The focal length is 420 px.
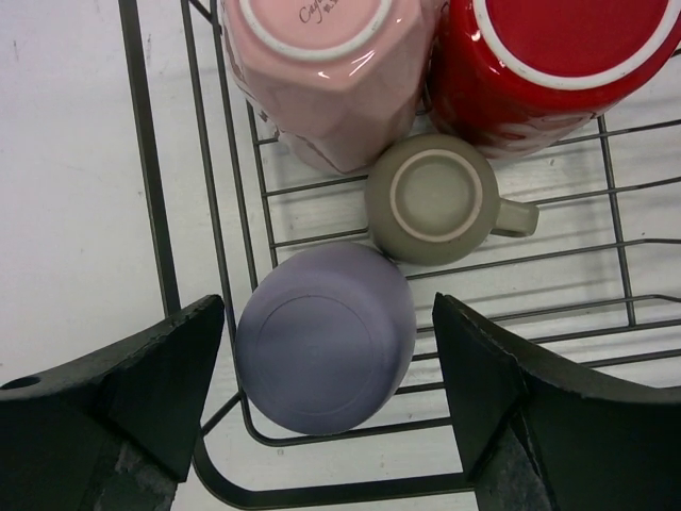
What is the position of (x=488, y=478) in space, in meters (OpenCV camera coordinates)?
(0.035, 0.054, 0.100)

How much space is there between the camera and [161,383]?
109 millimetres

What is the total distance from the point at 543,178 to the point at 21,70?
34.3 cm

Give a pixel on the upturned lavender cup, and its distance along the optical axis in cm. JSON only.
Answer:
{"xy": [325, 339], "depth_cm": 12.8}

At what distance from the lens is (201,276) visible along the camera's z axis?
0.876 feet

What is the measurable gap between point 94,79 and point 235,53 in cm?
19.7

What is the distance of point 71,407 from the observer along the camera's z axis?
75mm

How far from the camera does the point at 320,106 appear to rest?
133 mm

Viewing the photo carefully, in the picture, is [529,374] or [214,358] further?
[214,358]

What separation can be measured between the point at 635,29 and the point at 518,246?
13.1 cm

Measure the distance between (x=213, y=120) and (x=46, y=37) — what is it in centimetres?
12.7

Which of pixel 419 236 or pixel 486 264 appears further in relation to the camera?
pixel 486 264

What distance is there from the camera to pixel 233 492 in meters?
0.154

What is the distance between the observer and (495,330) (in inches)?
4.45

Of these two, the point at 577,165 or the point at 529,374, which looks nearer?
the point at 529,374

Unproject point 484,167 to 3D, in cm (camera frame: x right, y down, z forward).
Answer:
(5.9, -3.9, 17.9)

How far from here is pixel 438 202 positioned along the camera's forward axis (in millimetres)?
179

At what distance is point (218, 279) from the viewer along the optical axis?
26.6 cm
